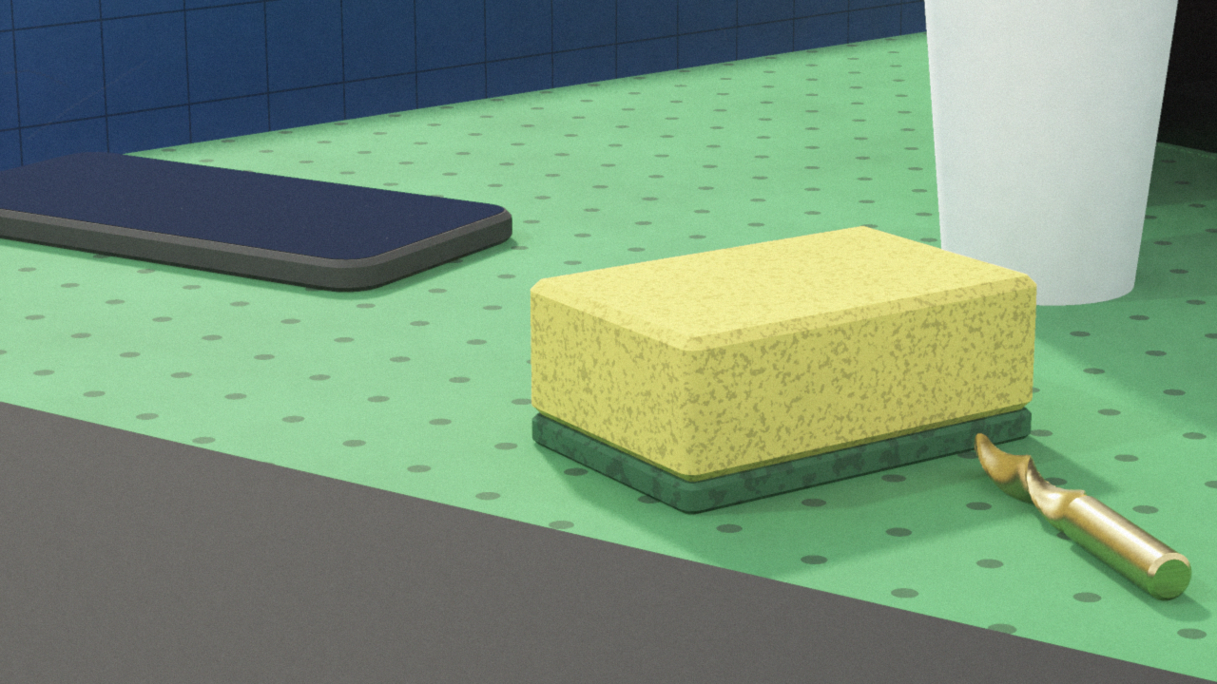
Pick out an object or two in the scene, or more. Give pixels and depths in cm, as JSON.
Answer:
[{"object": "phone", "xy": [241, 220], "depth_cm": 67.9}]

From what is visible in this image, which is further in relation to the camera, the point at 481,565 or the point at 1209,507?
the point at 1209,507

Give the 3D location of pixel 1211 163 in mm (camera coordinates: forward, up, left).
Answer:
(784, 53, -181)

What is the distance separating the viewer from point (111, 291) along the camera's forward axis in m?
0.642

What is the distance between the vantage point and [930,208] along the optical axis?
72.7cm

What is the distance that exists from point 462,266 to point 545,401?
15.4 centimetres

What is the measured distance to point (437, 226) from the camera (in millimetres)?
672

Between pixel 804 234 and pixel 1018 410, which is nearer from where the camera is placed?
pixel 1018 410

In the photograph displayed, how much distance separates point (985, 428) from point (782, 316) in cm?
5.6

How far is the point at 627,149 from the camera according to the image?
0.808 meters

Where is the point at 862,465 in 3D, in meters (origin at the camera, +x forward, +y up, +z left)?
(0.501, -0.024, -0.049)

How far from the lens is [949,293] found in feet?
1.658

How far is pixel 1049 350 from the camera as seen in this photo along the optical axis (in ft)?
1.928

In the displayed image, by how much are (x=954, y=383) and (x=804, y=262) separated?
4.1 centimetres

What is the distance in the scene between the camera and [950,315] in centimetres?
50.5

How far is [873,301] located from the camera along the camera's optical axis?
49.7 centimetres

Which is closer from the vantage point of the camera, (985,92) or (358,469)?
(358,469)

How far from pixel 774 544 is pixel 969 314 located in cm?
7.1
